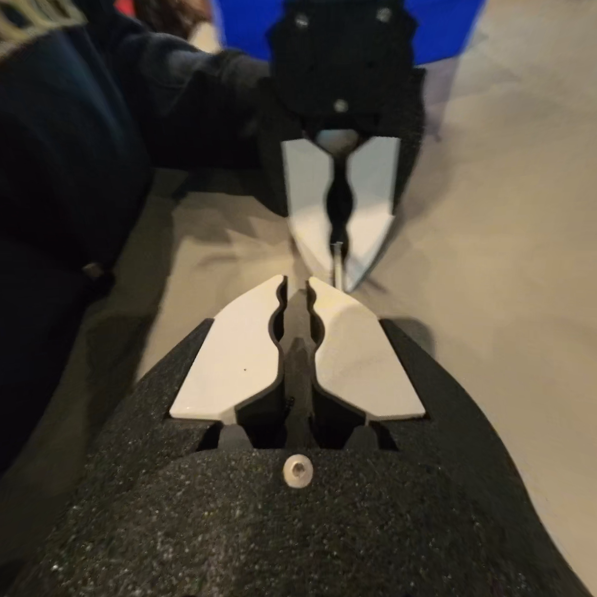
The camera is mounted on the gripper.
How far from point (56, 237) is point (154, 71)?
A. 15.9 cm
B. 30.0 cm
A. 15.9 cm
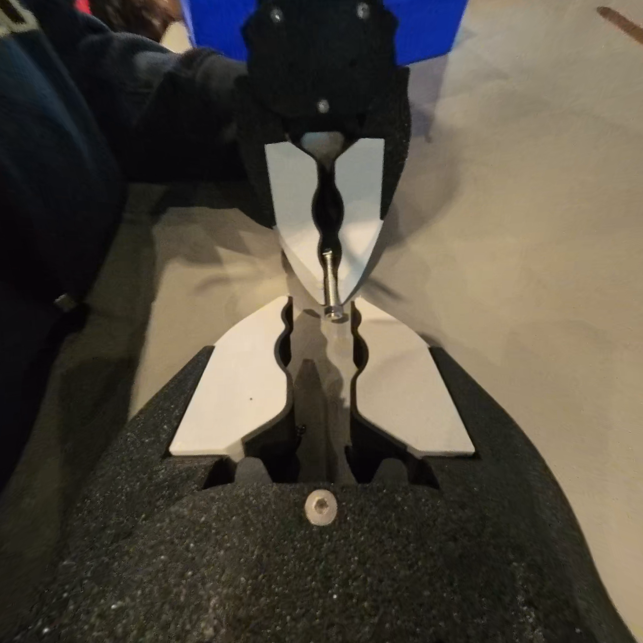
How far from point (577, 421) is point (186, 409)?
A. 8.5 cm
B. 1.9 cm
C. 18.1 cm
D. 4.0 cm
C. 18.1 cm
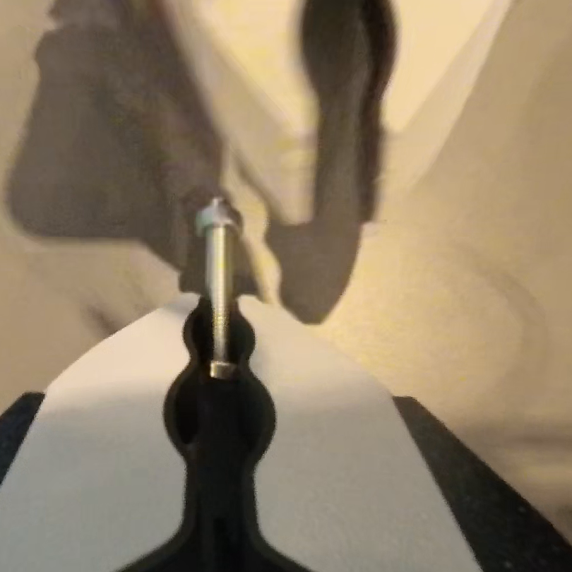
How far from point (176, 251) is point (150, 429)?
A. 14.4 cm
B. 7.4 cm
B. 7.4 cm
